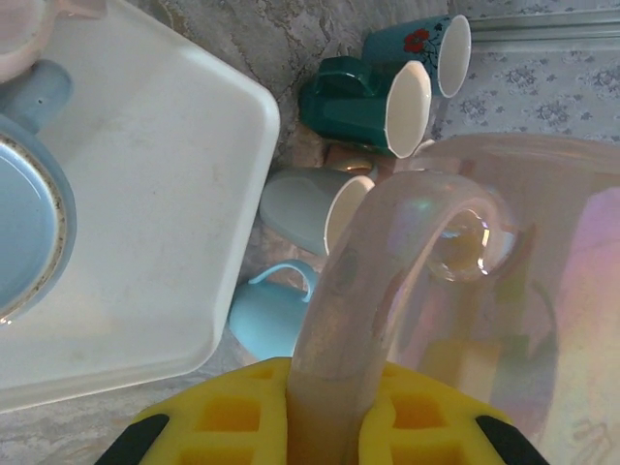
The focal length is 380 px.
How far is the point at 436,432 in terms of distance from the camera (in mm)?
57

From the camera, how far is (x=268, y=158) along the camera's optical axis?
0.36 meters

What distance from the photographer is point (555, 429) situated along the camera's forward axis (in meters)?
0.13

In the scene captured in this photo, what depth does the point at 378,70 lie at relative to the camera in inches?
12.47

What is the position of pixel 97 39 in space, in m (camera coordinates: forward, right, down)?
(0.234, -0.135, -0.121)

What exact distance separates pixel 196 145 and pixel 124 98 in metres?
0.07

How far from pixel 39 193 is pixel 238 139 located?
197mm

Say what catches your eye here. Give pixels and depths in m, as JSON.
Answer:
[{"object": "flowered mug", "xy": [431, 44], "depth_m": 0.379}, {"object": "pale grey mug", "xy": [300, 208], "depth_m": 0.328}, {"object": "tray", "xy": [145, 174], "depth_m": 0.283}, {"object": "green mug", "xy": [372, 102], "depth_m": 0.318}]

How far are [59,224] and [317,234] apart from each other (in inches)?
7.34

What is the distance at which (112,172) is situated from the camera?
0.867 ft

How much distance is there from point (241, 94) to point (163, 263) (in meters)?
0.16

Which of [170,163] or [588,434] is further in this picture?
[170,163]

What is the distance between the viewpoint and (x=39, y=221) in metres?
0.16

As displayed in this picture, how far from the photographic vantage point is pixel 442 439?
55 mm

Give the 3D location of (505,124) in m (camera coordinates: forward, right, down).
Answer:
(0.661, 0.334, -0.190)

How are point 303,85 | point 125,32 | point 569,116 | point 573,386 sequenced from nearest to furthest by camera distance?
1. point 573,386
2. point 125,32
3. point 303,85
4. point 569,116

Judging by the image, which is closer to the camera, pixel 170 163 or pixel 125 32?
pixel 125 32

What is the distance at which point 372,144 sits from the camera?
34.3 centimetres
